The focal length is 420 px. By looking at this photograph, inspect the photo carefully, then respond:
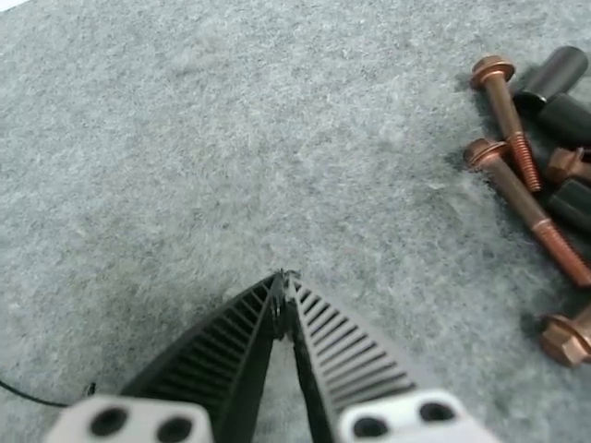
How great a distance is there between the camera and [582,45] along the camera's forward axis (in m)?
0.212

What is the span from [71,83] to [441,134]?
0.889 ft

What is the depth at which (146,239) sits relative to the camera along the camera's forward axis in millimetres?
228

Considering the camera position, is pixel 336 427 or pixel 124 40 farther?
pixel 124 40

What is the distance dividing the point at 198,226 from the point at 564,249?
16.9 centimetres

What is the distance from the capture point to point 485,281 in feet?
0.565

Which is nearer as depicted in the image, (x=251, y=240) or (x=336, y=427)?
(x=336, y=427)

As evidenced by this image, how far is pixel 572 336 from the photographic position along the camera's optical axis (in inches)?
5.71

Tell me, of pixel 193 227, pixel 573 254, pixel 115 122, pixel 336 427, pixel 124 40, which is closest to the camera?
pixel 336 427

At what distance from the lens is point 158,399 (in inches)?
3.11

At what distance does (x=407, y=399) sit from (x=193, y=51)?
0.925ft

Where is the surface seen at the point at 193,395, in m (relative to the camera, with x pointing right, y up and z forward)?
(-0.020, -0.034, 0.082)

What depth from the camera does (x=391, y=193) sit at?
202mm

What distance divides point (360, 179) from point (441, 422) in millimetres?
149

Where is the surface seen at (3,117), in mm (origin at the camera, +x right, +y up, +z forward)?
(-224, 80, 319)

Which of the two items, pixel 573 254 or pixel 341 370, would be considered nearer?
pixel 341 370

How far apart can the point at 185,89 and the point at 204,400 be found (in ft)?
0.784

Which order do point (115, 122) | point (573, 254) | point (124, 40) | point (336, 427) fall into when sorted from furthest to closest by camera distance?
point (124, 40) > point (115, 122) > point (573, 254) > point (336, 427)

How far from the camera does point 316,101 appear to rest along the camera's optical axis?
9.54 inches

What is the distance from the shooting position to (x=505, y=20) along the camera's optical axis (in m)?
0.233

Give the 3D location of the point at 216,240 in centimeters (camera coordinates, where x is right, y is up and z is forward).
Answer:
(-4.0, -1.0, 21.6)

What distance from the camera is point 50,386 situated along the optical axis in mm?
203

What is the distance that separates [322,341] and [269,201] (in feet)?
0.420
